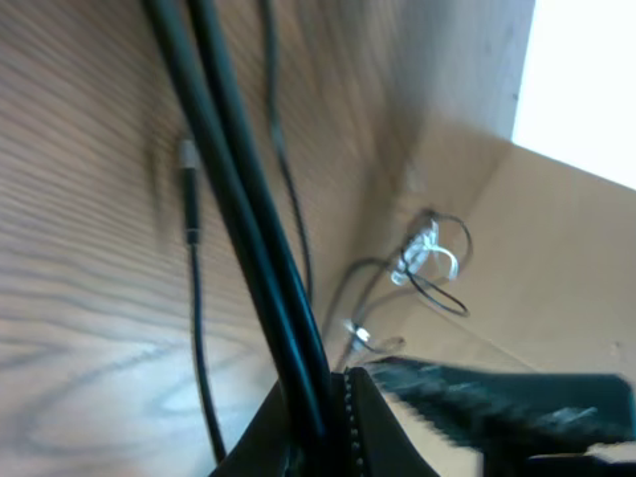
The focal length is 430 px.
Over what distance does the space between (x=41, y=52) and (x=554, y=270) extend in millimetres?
906

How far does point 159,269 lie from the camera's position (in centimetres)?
22.7

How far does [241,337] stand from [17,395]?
16.8cm

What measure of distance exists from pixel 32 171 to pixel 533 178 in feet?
3.054

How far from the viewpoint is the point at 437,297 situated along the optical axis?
91.3cm

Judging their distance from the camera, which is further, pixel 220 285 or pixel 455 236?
pixel 455 236

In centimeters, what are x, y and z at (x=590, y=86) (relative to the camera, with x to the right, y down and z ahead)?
(42.0, -23.4, 65.1)

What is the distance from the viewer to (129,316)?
225 millimetres

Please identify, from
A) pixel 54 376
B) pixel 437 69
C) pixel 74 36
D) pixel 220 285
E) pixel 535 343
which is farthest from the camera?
pixel 535 343

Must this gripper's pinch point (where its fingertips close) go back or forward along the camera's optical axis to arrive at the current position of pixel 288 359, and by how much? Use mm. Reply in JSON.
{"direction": "back", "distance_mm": 21}

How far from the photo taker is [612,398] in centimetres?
13.2

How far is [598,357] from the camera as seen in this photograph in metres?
0.783

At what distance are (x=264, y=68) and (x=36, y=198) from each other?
120 mm

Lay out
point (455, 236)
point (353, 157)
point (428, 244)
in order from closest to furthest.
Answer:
1. point (353, 157)
2. point (428, 244)
3. point (455, 236)

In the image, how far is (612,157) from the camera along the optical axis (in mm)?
778

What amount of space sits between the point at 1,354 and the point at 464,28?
1.411 feet

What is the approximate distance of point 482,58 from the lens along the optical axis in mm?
495

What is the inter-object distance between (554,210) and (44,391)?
909 mm

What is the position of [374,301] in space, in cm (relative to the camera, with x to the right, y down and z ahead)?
(8.4, 9.3, 63.8)

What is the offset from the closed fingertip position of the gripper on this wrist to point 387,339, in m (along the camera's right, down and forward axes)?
(0.144, 0.176, 0.796)

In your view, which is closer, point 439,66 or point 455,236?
point 439,66

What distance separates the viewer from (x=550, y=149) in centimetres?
86.8

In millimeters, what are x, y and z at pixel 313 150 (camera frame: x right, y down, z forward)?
(-3, -60, 293)

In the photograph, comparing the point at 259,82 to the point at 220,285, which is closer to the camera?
the point at 259,82

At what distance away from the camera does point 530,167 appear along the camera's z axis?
2.951ft

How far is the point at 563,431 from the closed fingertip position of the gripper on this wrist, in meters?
0.094

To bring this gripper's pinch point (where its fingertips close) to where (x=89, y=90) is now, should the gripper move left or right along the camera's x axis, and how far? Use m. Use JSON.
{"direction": "left", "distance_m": 0.081}
